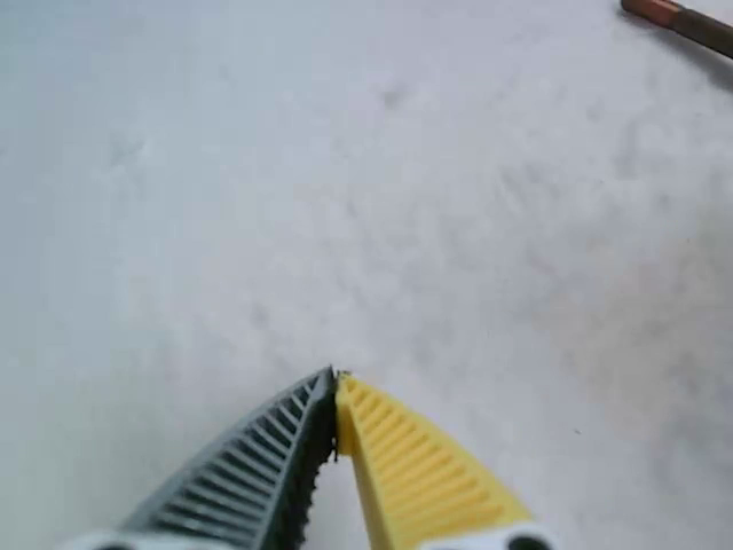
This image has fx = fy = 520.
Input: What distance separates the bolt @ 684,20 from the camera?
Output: 8.3 in
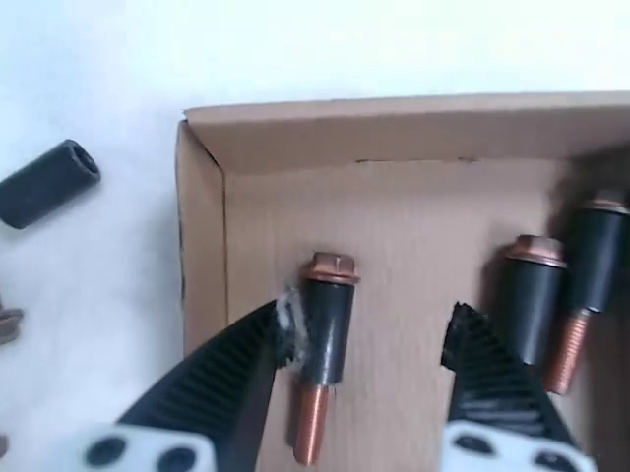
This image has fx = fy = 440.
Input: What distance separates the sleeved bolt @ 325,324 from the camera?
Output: 6.0 in
